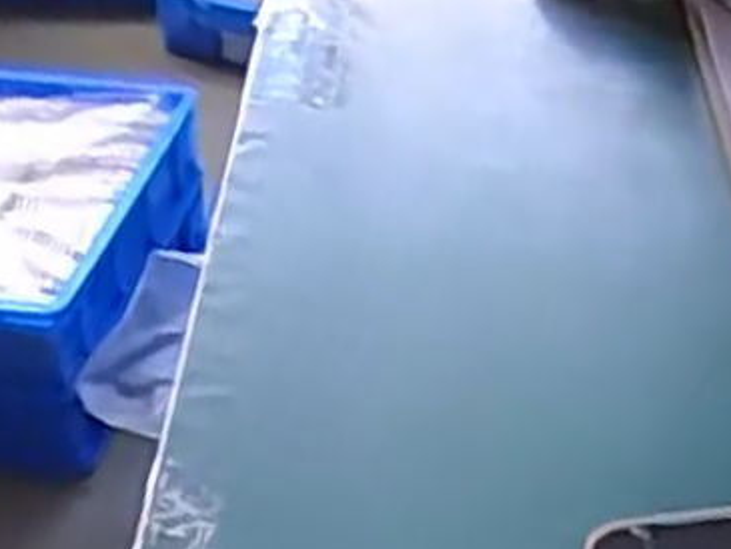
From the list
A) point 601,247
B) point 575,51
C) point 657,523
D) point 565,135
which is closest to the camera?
point 657,523

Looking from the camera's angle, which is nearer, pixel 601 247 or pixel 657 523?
pixel 657 523

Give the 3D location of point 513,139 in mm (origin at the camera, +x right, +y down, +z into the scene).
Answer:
(59, -54, 585)

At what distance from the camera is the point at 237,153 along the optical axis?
581mm

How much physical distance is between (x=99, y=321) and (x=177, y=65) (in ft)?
2.497

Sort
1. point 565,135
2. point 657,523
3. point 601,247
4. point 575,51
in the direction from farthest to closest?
point 575,51 > point 565,135 > point 601,247 > point 657,523

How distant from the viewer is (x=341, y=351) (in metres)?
0.495

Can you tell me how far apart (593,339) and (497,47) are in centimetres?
19.7

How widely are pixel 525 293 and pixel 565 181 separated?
6.6cm

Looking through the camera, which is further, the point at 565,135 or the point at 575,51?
the point at 575,51

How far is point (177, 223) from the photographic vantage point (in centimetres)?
175.7

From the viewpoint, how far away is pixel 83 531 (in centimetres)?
145.2

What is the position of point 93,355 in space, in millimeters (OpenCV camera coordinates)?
(-254, 74, 1466)

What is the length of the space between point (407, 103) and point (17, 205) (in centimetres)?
103.5

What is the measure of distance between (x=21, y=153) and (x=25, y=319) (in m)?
0.297

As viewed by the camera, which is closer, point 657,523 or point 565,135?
point 657,523

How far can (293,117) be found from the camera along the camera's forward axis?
23.68 inches

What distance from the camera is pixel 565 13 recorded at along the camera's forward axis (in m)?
0.687

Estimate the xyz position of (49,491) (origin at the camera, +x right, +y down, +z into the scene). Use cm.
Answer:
(-29.9, 20.6, 150.5)

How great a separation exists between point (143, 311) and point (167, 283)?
0.128ft

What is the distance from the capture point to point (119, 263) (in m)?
1.607

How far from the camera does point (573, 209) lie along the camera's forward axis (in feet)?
1.814

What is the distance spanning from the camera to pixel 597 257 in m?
0.532
